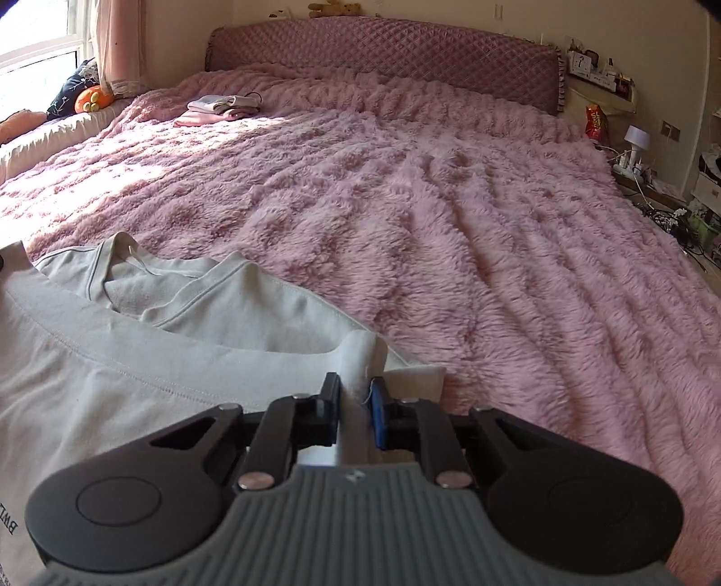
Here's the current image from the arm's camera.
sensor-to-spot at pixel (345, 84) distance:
1.22 m
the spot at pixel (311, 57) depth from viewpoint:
1.44 m
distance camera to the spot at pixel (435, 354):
0.21 m
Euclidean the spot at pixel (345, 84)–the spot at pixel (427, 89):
0.36 m
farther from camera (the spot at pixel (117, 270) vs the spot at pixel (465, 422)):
the spot at pixel (117, 270)
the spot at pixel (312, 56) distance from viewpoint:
1.44 m
